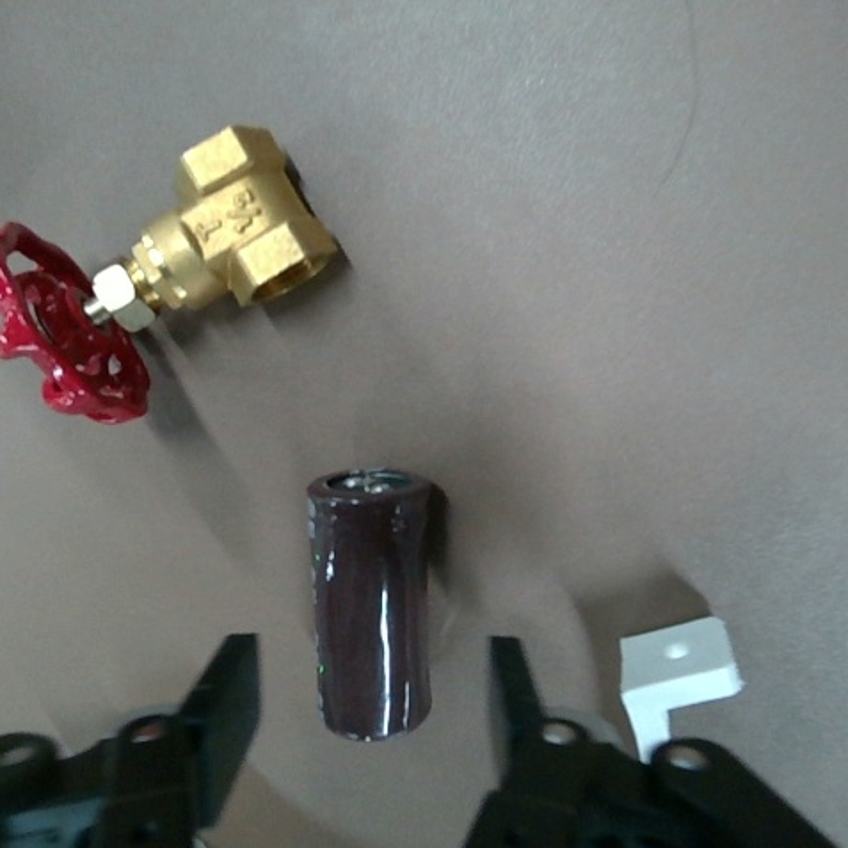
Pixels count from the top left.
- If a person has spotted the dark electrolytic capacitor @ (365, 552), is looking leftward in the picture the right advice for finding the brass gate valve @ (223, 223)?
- yes
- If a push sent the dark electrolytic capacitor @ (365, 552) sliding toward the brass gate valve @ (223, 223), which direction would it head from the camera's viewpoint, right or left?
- left
